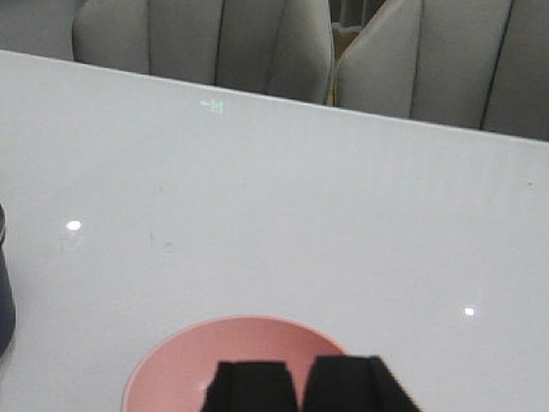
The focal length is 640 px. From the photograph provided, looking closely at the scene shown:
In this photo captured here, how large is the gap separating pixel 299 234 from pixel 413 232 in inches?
4.36

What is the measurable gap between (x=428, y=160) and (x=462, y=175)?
0.164ft

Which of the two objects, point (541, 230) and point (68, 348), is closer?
point (68, 348)

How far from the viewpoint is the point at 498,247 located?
1.961ft

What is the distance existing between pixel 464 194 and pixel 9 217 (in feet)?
1.50

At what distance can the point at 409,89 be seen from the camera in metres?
1.09

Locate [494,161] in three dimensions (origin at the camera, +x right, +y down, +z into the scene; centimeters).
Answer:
(26.1, -5.2, 76.3)

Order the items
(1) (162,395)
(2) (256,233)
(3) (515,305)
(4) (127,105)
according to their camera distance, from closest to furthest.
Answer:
(1) (162,395) → (3) (515,305) → (2) (256,233) → (4) (127,105)

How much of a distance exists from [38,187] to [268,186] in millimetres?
234

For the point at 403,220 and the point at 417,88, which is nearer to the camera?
the point at 403,220

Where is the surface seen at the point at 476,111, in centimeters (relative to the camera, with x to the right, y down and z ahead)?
(34.1, -15.9, 109.4)

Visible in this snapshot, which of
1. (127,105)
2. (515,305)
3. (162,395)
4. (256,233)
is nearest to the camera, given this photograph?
(162,395)

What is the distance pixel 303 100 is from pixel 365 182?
420 millimetres

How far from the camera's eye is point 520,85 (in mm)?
1044

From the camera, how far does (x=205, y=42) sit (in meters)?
1.22

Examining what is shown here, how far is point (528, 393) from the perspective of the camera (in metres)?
0.44

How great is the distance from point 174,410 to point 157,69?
949mm

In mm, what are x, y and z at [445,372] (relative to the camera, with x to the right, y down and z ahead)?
(121, 118, 452)

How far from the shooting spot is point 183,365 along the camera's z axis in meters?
0.39

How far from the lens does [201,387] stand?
1.285 feet

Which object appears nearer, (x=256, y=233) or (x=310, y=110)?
(x=256, y=233)

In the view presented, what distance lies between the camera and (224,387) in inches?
3.96

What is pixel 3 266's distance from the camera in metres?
0.43
